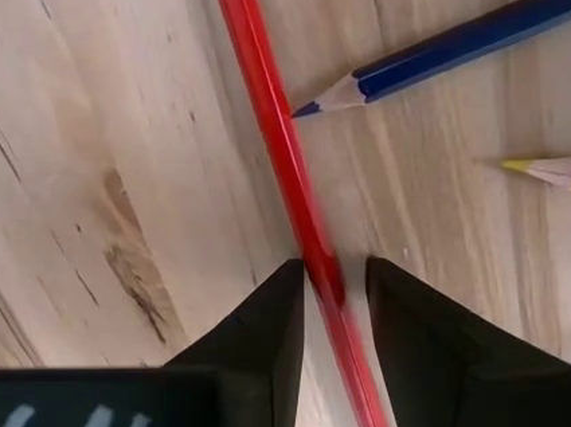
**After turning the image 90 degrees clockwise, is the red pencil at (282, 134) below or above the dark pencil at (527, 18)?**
Above.

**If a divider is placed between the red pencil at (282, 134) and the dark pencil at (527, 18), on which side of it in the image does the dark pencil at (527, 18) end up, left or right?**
Right.

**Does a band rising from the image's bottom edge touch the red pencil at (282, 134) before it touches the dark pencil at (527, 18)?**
Yes.

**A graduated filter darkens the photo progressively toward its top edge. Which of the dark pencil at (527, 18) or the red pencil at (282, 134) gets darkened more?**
The dark pencil.

